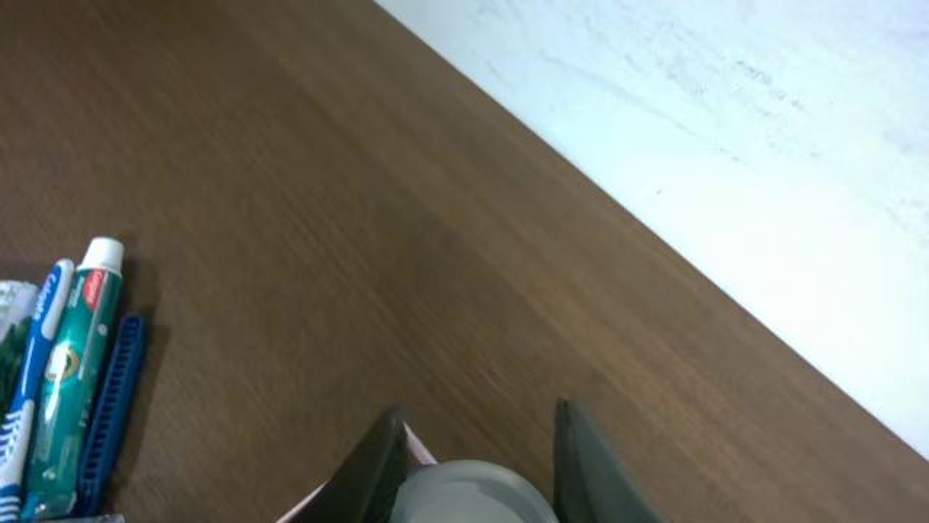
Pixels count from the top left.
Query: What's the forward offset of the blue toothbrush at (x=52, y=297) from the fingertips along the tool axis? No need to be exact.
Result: Around 0.14 m.
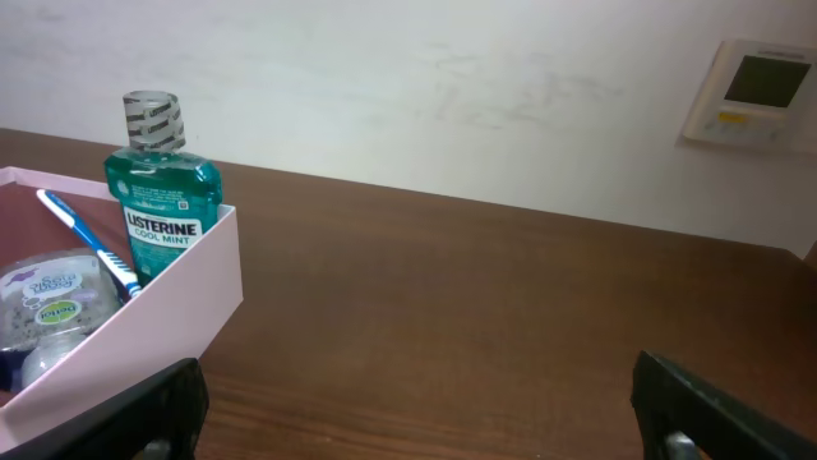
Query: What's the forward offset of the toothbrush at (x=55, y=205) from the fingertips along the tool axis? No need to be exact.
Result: Around 0.23 m.
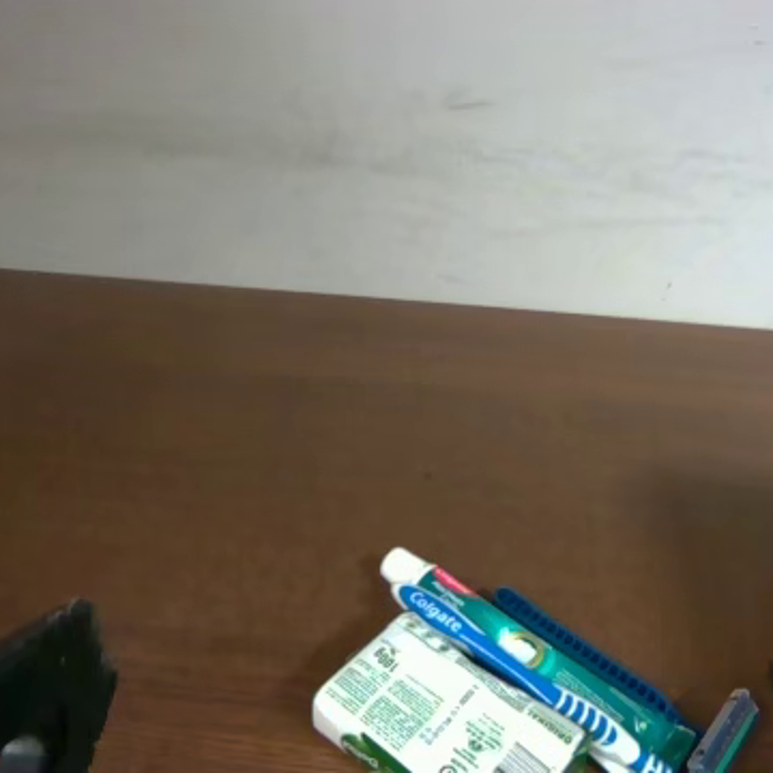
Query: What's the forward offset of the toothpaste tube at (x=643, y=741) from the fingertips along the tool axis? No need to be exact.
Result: Around 0.10 m.
